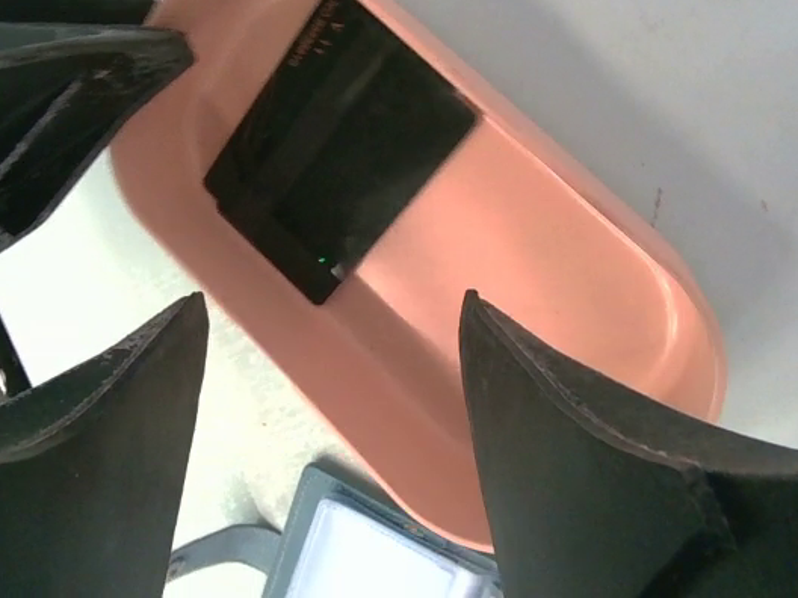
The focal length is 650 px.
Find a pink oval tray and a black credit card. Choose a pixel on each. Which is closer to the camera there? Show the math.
Pink oval tray: pixel (599, 281), depth: about 19.6 cm
Black credit card: pixel (342, 145), depth: about 21.7 cm
Depths: 19.6 < 21.7
Closer: pink oval tray
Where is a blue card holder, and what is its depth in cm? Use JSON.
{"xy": [372, 553], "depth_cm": 23.4}
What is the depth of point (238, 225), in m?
0.236
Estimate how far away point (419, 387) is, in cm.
22.1
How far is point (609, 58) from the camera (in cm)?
18.6
